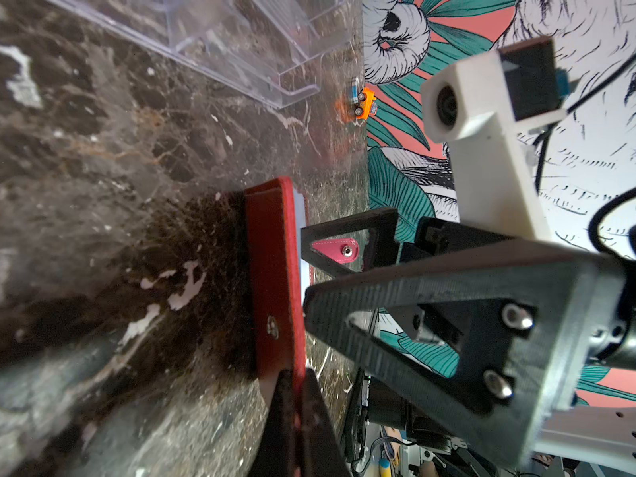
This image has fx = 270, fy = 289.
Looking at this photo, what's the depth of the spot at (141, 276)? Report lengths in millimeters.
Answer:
87 mm
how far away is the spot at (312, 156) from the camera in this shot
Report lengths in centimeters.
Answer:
25.2 cm
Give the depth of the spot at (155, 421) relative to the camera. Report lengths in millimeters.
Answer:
92 mm
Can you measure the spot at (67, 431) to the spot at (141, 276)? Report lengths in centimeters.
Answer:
4.1 cm
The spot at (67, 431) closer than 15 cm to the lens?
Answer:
yes
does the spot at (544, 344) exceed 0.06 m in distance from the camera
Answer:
yes
